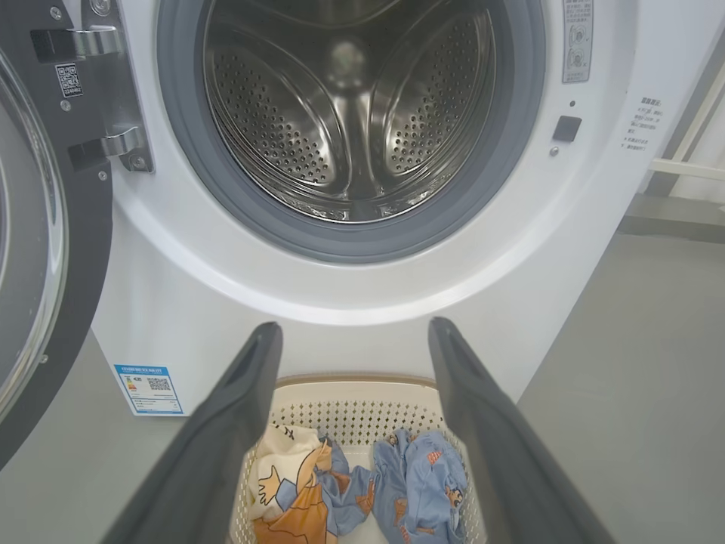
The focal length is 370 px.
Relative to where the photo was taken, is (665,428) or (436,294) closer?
(436,294)

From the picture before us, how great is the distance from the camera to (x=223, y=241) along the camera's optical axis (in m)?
0.38

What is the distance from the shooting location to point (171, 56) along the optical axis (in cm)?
27.4

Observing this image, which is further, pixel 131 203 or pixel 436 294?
pixel 436 294

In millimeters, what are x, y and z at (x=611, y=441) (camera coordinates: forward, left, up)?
(587, -395, -270)

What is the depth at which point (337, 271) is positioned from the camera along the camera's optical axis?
417 mm

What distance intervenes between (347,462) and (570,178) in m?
0.44

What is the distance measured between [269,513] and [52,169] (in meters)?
0.36

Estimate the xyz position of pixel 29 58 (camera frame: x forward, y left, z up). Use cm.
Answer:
(20.7, 19.5, 12.5)

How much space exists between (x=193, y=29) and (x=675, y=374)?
936 mm

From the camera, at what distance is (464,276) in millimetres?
426

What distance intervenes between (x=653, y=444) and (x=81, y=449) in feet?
2.79

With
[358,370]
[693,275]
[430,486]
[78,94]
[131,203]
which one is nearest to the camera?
[78,94]

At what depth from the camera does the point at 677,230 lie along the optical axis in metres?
1.20

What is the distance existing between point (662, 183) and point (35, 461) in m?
1.78

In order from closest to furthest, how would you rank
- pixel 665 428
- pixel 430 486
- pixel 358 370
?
pixel 430 486 → pixel 358 370 → pixel 665 428

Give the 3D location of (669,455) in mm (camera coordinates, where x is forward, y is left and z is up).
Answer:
(576, -485, -290)

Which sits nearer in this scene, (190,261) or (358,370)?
(190,261)

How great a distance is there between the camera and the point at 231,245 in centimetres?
38.3

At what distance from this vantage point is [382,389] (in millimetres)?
500

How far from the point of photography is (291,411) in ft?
1.61

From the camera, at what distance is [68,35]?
0.23 m

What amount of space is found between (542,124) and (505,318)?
0.750ft
